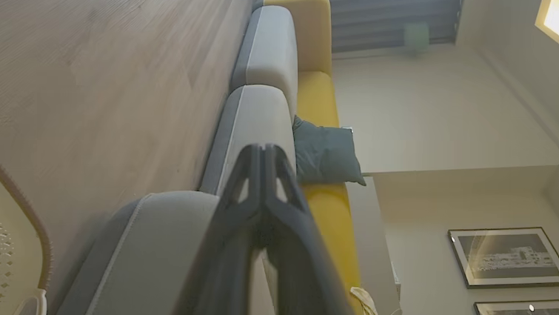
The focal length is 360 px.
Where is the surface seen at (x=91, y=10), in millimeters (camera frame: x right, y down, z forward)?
(-424, -328, 768)

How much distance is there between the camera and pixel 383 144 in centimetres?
269.4

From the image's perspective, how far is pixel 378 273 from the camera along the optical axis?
1936mm

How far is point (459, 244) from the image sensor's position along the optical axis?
232.0 centimetres

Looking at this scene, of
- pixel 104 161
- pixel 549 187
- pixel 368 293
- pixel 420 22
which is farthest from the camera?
pixel 420 22

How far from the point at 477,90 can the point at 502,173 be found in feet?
2.93

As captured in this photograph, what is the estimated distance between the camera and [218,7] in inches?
70.31

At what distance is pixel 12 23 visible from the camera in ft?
1.83

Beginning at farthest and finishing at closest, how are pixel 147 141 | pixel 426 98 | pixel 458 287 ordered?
pixel 426 98 → pixel 458 287 → pixel 147 141

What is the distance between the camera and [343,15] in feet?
11.36

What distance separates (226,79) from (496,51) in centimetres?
266.3

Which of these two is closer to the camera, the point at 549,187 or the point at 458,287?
the point at 458,287

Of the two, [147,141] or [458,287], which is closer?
[147,141]

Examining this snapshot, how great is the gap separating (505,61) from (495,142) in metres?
1.01

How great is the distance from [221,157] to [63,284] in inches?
31.38

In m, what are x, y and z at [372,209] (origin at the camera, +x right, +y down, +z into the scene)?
(0.548, 0.302, 2.211)

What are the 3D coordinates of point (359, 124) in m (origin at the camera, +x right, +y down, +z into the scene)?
(0.628, -0.259, 2.874)

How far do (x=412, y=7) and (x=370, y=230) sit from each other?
93.43 inches

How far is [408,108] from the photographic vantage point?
2947 mm

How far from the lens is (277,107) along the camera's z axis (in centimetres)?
170.9

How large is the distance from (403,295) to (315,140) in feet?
3.27

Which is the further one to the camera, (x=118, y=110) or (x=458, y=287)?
(x=458, y=287)

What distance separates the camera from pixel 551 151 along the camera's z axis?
244.5cm
